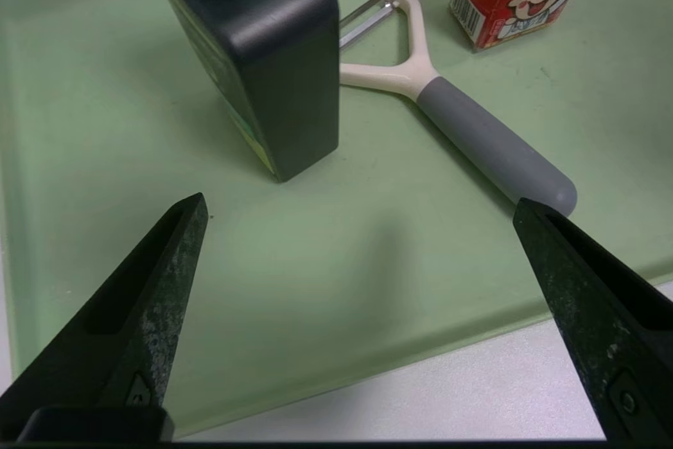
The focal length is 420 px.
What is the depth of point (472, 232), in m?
0.191
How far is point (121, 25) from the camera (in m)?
0.223
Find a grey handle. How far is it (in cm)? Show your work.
Position in the image: (506, 158)
Opposite edges: (423, 89), (569, 214)
Size in pixels = √((569 − 423)² + (214 − 89)²) = 192 px
Real size ≈ 8.5 cm
Depth = focal length × real size ÷ size in pixels = 420 × 8.5 ÷ 192 = 18.6 cm
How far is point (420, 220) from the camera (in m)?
0.193
